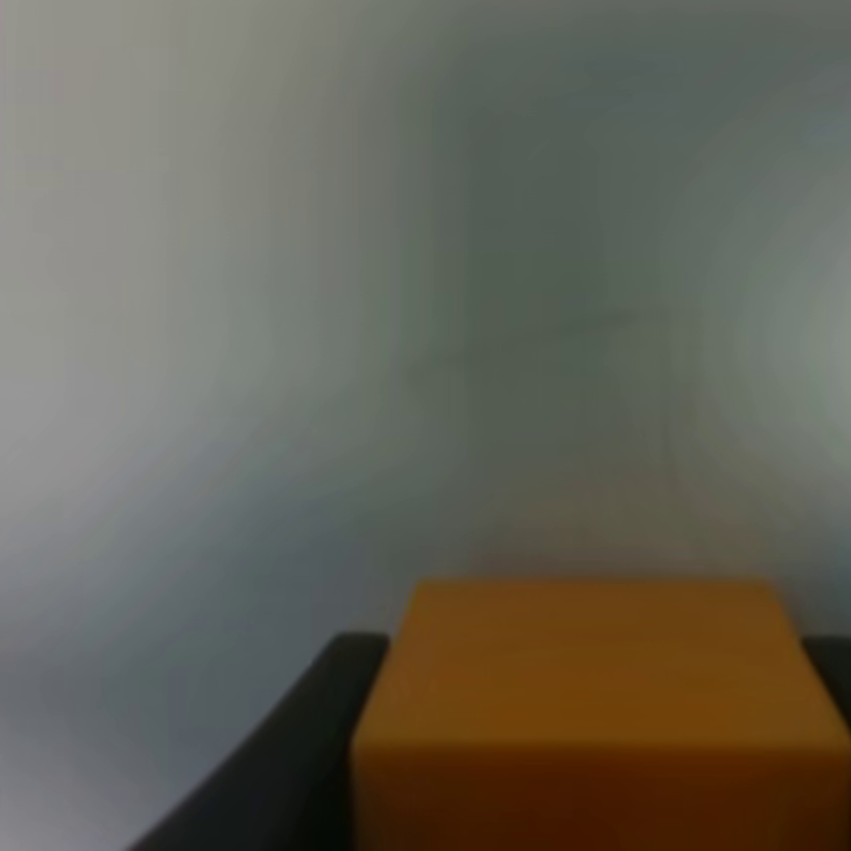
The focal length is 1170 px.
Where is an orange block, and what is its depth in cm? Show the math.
Location: (544, 714)
Edge pixels: (362, 715), (838, 715)
Size in pixels = 838 - 362 = 476 px
Real size: about 4.0 cm
Distance from the camera = focal length * real size / size in pixels = 1170 * 4.0 / 476 = 9.8 cm
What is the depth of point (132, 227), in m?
0.14
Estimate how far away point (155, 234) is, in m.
0.14
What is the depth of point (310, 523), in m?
0.14
